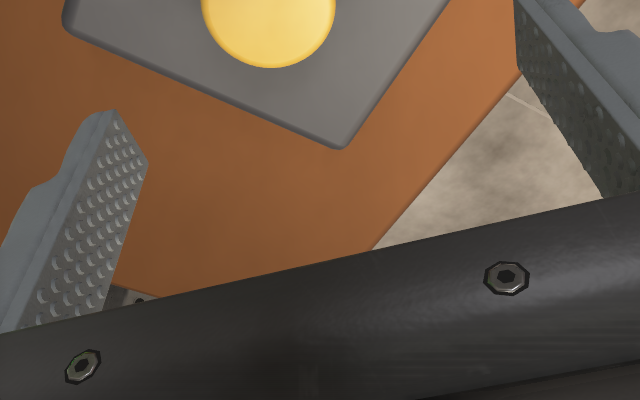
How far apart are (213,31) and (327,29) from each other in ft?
0.157

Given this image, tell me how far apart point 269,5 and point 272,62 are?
25 millimetres

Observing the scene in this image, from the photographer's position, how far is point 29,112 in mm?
344

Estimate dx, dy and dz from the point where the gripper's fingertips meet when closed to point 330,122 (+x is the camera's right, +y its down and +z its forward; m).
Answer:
(0.007, -0.011, 0.151)

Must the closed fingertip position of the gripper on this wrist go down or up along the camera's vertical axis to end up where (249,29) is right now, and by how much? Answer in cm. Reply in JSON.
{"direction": "up", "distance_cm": 4.1}

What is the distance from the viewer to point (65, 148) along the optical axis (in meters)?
0.362

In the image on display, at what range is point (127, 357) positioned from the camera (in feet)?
0.217

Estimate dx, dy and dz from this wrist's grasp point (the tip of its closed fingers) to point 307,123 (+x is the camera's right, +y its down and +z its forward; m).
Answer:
(-0.005, -0.011, 0.151)

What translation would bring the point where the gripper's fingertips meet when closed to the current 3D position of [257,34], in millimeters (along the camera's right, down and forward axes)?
(-25, -39, 86)

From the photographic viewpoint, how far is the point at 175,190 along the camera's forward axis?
1.276ft

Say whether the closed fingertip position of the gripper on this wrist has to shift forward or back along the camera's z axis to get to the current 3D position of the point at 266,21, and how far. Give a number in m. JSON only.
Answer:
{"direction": "forward", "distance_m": 0.082}

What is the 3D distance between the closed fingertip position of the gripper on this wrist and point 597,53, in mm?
70

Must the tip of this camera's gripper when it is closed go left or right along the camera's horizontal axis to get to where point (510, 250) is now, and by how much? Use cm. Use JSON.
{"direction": "right", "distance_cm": 2.3}

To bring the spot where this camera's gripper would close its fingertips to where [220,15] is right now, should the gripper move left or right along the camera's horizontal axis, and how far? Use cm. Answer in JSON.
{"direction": "left", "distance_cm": 3.9}

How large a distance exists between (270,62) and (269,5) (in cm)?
2.5

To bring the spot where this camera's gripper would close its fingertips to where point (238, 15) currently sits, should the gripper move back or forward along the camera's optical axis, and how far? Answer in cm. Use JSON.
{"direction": "forward", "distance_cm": 8.0}

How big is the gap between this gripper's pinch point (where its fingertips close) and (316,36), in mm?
96

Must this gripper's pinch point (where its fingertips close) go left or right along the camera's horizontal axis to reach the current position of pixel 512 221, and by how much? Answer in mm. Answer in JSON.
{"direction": "right", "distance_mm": 24}

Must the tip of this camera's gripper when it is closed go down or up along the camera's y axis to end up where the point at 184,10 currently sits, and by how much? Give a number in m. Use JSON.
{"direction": "up", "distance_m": 0.057}

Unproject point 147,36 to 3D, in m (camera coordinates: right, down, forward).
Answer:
(-0.082, -0.078, 0.265)
